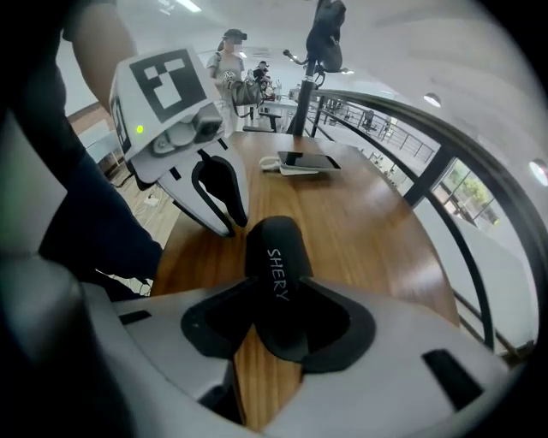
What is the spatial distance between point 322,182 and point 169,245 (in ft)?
1.171

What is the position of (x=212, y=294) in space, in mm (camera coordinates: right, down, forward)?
(-36, 46, 65)

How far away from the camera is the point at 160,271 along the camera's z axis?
15.4cm

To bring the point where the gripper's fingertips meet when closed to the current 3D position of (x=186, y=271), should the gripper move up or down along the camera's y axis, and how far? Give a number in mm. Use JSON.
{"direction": "down", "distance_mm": 29}

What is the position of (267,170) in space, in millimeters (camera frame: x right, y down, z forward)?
(-18, -121, 329)

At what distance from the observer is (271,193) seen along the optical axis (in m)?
0.273

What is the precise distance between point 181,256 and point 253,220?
5.26 inches

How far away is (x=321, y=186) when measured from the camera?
1.006 feet

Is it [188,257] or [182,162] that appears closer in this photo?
[182,162]

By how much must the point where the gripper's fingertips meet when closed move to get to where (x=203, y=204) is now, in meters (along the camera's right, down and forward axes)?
(-0.061, -0.064, 0.008)

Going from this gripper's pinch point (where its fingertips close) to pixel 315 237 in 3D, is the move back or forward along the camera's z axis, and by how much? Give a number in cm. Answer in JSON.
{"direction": "forward", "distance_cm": 10.7}

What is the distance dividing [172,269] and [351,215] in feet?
1.131

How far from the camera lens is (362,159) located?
473 mm

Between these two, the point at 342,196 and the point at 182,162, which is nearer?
the point at 182,162

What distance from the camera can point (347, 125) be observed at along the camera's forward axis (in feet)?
2.877

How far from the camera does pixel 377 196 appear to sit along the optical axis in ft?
1.021

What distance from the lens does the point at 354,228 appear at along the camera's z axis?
0.758ft

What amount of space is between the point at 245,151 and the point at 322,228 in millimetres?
341

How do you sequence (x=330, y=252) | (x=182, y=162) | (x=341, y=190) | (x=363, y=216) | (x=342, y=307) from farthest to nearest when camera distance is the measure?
(x=341, y=190), (x=363, y=216), (x=330, y=252), (x=182, y=162), (x=342, y=307)

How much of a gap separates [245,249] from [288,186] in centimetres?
17.4

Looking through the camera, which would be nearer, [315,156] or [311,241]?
[311,241]

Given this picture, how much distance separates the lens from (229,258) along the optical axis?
181 mm

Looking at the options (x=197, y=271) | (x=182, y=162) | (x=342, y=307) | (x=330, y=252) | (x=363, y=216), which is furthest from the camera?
(x=363, y=216)

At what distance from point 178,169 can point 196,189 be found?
2.3 centimetres

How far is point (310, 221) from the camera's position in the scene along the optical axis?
235mm

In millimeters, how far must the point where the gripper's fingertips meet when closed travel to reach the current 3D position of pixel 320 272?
106

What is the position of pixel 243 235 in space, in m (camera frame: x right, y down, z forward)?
(-0.051, 0.032, 0.207)
